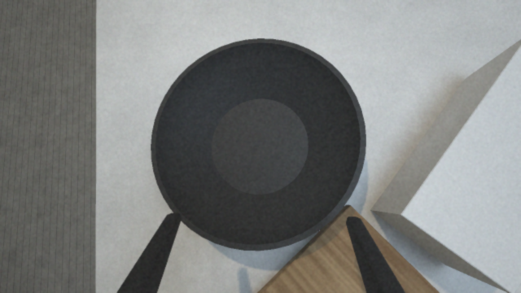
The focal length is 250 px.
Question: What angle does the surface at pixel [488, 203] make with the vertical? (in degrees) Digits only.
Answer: 90

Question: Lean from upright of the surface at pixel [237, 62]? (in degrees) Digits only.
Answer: 43

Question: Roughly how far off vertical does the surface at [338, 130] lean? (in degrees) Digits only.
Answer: 46

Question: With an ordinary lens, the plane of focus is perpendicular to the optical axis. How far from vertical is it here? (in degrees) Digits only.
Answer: 76

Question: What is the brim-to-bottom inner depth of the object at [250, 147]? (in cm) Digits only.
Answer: 2.5

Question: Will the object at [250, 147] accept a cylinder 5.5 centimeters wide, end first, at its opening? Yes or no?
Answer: Yes.

